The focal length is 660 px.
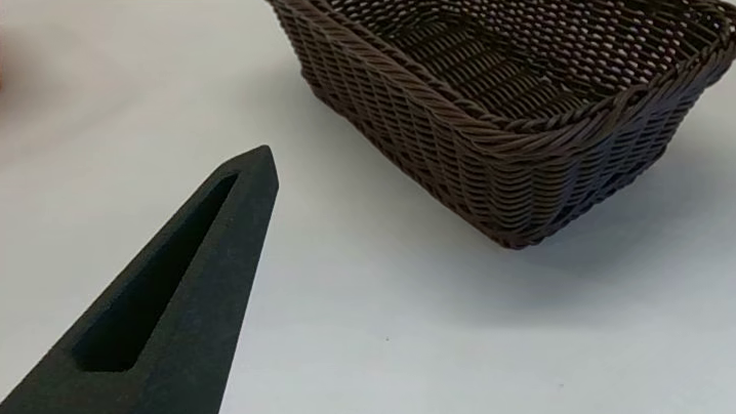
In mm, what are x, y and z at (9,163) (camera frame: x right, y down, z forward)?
(-243, -31, 496)

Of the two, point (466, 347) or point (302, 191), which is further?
point (302, 191)

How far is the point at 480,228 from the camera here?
37.8 cm

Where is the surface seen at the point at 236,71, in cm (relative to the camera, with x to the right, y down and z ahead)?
(-10.5, -11.2, 56.1)

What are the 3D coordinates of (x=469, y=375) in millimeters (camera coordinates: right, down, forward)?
(49, 80, 311)

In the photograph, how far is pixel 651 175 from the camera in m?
0.40

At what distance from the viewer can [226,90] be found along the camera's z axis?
0.54 meters

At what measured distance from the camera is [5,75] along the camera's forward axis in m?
0.60

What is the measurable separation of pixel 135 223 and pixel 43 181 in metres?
0.09

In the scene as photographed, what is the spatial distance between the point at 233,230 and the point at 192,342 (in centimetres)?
2.1

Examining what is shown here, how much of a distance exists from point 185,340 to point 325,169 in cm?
36.2

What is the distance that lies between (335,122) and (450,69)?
0.10 m

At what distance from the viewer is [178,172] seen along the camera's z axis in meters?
0.46

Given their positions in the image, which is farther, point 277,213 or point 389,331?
point 277,213

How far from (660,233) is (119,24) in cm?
52.6

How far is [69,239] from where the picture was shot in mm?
425

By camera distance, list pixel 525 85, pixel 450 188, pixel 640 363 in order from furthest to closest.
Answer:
pixel 525 85 > pixel 450 188 > pixel 640 363

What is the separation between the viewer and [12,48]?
0.64m

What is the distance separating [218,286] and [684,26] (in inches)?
14.88

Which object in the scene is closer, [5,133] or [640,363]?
[640,363]

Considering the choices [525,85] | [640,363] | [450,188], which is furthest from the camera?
[525,85]

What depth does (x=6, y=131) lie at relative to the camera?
527 millimetres

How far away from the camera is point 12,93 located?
1.869 ft
